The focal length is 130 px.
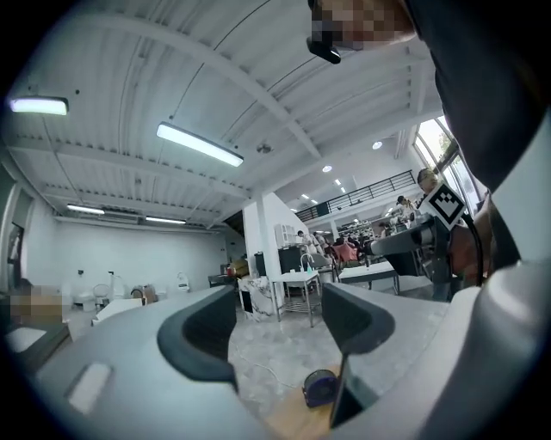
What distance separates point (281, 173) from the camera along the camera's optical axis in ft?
8.491

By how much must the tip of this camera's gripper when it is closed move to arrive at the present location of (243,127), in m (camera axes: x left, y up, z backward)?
(0.479, 1.355, -1.407)

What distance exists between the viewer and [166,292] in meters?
3.282

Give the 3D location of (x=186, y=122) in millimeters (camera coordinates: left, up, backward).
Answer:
(1157, 1272, -1201)

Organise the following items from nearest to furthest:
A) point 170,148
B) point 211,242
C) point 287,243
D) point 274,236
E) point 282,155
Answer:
point 170,148, point 282,155, point 274,236, point 287,243, point 211,242

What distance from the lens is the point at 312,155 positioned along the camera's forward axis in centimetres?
216.0

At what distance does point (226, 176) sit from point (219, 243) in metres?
3.844

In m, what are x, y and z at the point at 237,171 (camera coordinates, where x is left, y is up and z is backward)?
(0.805, 1.017, -2.425)

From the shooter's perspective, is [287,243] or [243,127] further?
[287,243]

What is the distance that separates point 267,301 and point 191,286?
3556mm

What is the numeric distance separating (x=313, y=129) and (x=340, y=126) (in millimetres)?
456

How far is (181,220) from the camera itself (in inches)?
135.71

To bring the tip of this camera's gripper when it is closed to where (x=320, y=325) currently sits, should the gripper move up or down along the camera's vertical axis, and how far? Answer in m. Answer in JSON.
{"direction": "down", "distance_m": 1.500}

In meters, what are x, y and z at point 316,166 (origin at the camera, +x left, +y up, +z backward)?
(-0.710, 1.032, -2.222)

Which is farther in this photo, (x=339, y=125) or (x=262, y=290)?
(x=262, y=290)

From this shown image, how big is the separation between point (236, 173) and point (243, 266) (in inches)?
97.28

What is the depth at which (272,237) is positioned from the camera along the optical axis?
9.069ft

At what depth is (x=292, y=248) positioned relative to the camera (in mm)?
2618

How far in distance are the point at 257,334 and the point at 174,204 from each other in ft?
12.156

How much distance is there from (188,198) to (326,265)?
11.812 feet

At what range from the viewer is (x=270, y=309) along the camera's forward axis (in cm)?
228.9

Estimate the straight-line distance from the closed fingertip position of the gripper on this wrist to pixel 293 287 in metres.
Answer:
2.748

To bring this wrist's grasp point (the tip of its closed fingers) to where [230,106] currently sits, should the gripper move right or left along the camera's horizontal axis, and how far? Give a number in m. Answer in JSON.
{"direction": "left", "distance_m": 0.566}

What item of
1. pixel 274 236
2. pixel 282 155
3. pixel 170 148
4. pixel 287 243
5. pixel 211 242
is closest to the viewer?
pixel 170 148

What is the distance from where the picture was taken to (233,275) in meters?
3.156

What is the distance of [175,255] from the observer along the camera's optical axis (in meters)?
3.921

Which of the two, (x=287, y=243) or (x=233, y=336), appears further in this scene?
(x=287, y=243)
